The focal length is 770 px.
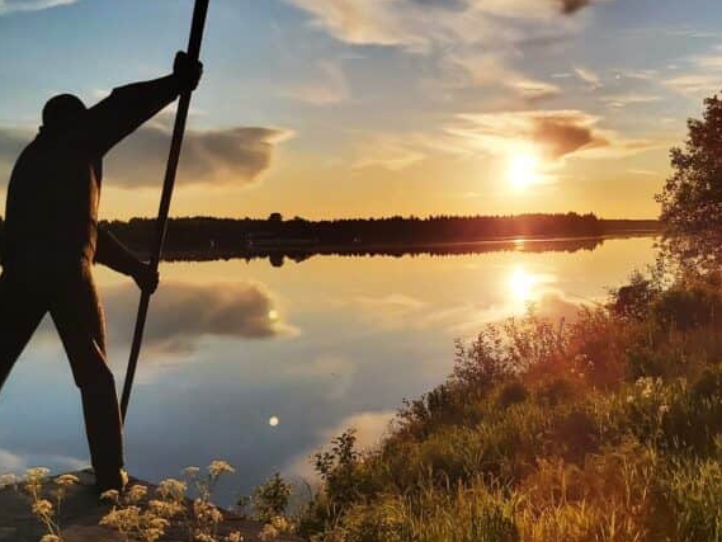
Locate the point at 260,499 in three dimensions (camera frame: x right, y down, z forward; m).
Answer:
(-1.14, 2.61, 8.81)

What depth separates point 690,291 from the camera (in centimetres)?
1584

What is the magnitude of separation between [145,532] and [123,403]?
10.7ft

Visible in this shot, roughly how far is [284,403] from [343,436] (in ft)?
22.6

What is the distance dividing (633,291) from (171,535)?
49.7 ft

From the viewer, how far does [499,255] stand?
253 feet

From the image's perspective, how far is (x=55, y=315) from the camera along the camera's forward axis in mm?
5790

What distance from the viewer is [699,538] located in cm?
441

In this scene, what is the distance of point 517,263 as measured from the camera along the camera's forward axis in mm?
62154

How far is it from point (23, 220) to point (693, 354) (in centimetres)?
814

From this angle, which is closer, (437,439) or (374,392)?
(437,439)

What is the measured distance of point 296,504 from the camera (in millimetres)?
9047

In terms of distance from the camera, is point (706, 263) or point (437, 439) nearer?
point (437, 439)

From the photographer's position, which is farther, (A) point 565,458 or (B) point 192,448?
(B) point 192,448

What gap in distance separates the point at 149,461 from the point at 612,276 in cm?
3974

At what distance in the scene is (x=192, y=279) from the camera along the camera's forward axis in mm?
57896

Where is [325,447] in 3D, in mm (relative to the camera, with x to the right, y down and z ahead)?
(-594, 2979, 12967)

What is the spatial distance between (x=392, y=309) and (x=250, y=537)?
95.6ft

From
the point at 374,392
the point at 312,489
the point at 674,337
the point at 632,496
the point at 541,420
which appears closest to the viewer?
the point at 632,496

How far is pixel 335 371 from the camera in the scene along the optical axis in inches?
810

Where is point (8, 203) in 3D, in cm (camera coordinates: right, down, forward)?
(-253, -48, 576)

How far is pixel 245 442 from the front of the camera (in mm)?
14196

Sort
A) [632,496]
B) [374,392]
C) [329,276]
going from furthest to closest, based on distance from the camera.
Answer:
[329,276] > [374,392] > [632,496]
